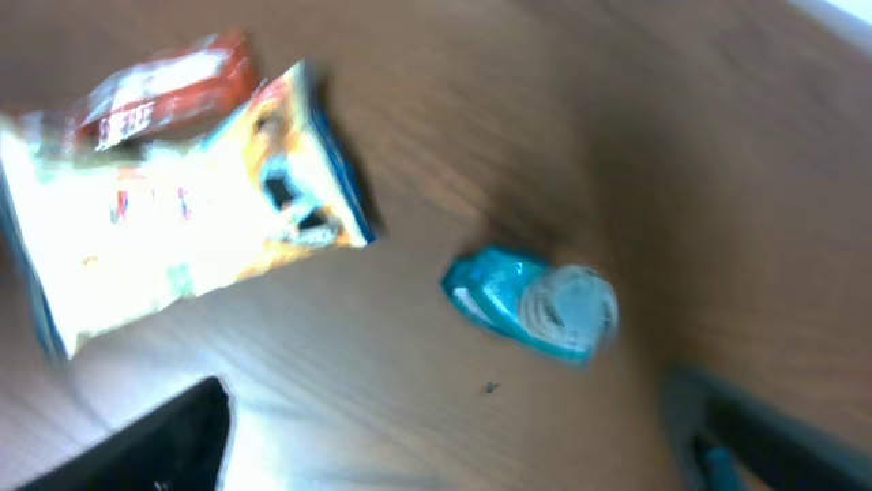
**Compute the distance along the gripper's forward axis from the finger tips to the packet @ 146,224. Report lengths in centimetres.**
roughly 18.0 cm

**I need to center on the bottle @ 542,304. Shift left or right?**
right

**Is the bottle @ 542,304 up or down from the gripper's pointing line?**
down

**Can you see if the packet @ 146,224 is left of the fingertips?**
yes

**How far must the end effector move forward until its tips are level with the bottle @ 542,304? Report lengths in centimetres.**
roughly 7.6 cm

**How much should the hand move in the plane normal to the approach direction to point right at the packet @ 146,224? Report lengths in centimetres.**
left: 17.9 cm and down: 3.2 cm

